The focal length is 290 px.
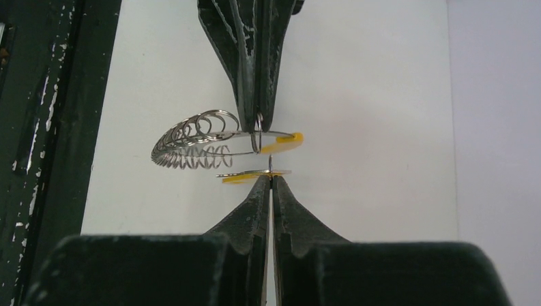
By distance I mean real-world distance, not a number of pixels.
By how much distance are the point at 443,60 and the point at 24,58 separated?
2.546ft

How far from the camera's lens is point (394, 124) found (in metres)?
0.563

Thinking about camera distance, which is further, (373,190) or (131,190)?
(373,190)

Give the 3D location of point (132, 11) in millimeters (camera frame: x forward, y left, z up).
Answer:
(337, 160, 165)

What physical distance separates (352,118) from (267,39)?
0.411 m

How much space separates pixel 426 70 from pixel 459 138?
6.87 inches

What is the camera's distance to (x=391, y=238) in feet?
1.716

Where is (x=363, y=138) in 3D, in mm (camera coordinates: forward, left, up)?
(514, -163, 26)

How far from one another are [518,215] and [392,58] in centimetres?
38.4

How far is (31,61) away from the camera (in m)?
0.283

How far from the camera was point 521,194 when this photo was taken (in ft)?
1.797

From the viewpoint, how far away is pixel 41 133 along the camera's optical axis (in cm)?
28.1

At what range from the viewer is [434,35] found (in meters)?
0.677

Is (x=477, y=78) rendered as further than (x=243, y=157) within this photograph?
Yes

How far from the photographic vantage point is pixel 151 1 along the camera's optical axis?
350mm

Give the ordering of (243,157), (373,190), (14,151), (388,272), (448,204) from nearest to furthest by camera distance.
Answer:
(388,272)
(14,151)
(243,157)
(373,190)
(448,204)

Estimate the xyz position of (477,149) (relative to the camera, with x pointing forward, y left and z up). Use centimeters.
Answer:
(62.6, -45.0, 0.7)

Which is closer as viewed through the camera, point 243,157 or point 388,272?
point 388,272

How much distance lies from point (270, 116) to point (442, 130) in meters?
0.643

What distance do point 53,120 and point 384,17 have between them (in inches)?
23.15

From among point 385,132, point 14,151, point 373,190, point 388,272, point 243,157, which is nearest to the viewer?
point 388,272

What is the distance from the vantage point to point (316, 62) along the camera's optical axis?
1.567ft

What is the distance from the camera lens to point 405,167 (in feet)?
1.860
